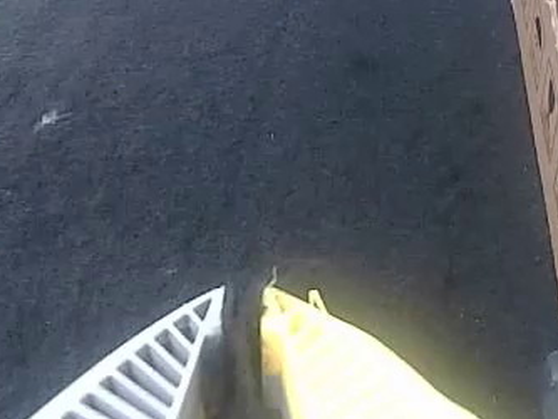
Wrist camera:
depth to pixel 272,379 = 0.12 metres
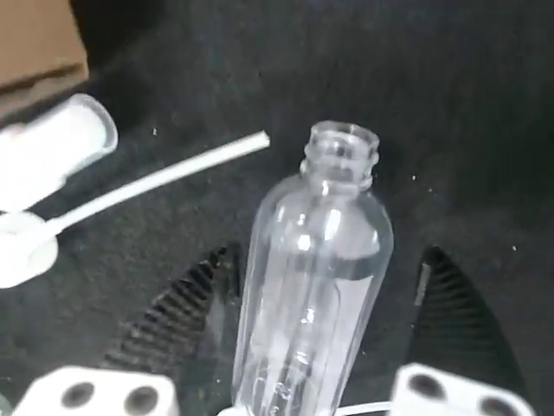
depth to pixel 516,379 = 0.08 metres
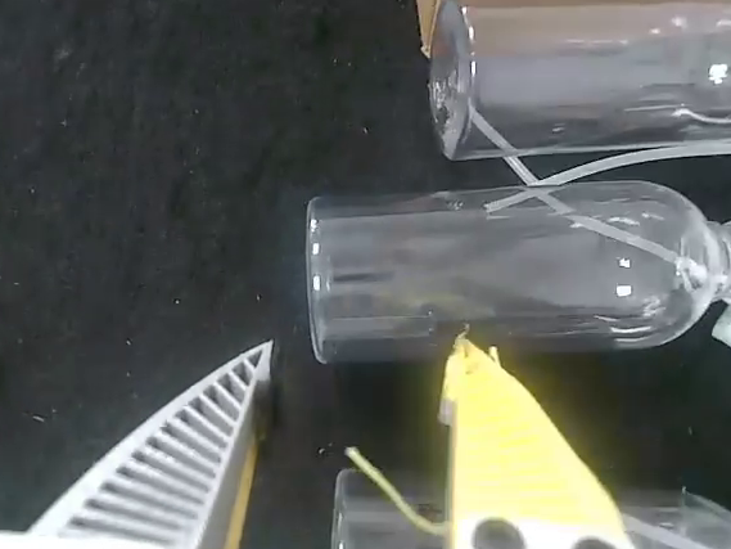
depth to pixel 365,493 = 0.13 metres
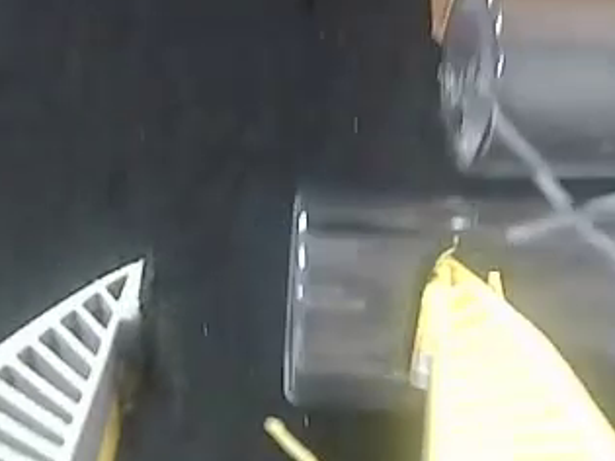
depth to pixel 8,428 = 0.10 metres
